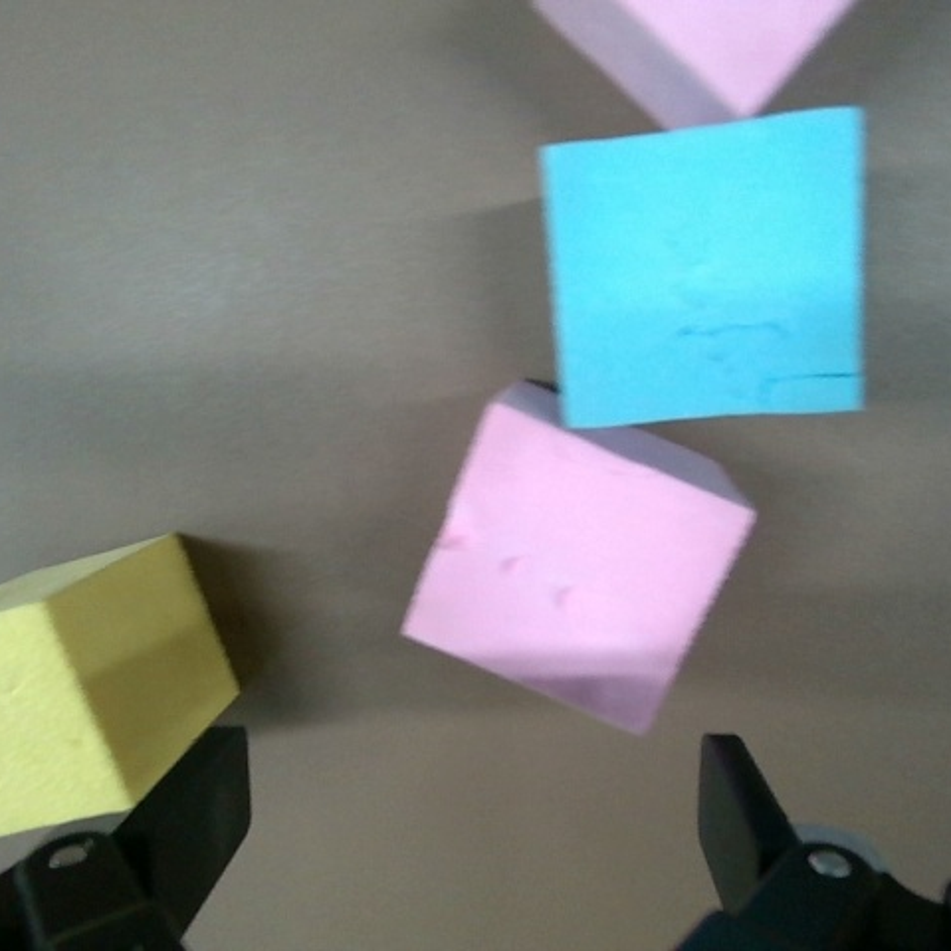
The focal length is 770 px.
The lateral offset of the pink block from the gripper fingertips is 0.023 meters right.
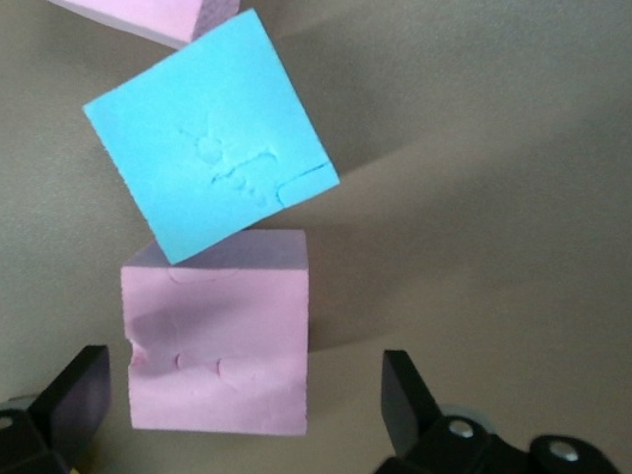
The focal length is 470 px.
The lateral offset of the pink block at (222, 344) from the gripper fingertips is 0.008 meters left.
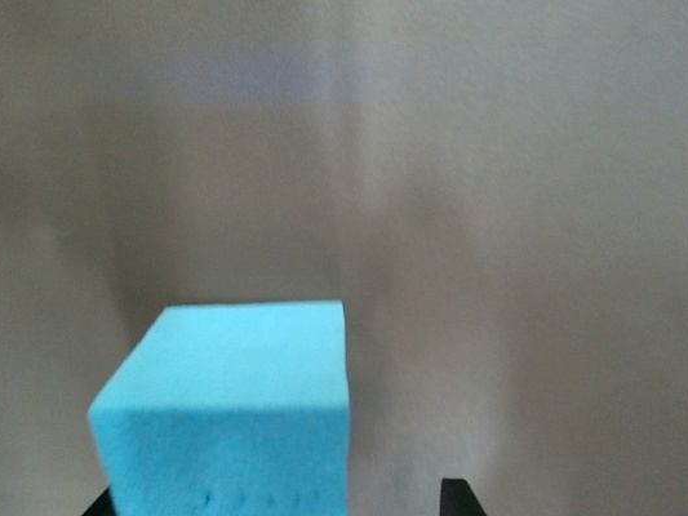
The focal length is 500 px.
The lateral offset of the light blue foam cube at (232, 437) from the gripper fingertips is 0.010 meters left.
